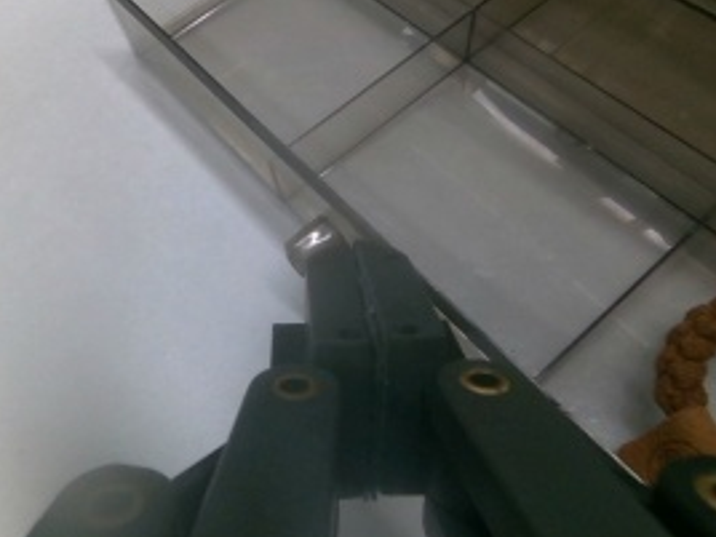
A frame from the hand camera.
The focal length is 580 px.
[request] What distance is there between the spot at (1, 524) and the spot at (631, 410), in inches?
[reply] Around 5.2 inches
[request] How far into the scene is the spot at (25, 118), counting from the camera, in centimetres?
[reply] Around 16.4 centimetres
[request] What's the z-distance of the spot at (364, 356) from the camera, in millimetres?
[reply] Around 77 millimetres
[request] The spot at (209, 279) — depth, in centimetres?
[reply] Around 13.8 centimetres
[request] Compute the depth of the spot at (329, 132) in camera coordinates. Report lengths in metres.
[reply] Around 0.156 metres
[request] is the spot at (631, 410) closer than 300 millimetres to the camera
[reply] Yes
